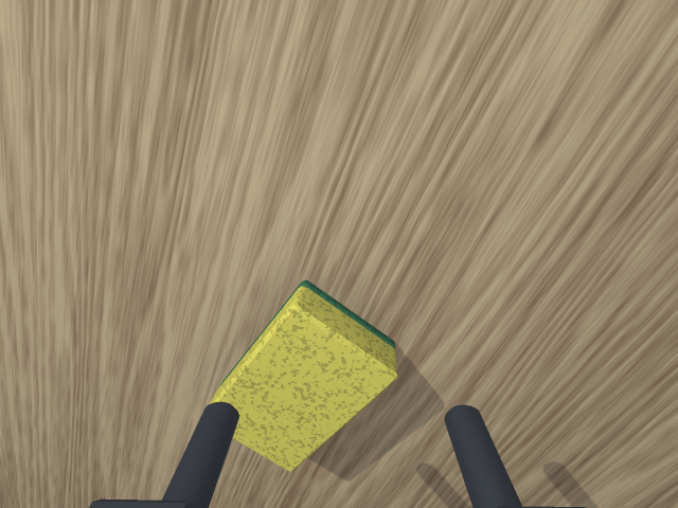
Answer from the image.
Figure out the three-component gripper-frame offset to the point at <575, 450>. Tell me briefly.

Shift 14.8 centimeters to the right, 9.9 centimeters down and 5.4 centimeters forward.

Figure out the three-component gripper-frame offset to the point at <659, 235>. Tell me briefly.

Shift 14.7 centimeters to the right, 4.4 centimeters up and 6.1 centimeters forward.

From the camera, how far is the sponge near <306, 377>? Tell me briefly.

It's roughly 16.0 centimeters from the lens.

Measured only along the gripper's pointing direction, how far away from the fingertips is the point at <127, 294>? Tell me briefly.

8.4 centimeters ahead.

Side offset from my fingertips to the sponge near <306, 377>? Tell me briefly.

1.8 centimeters to the left, more or less.

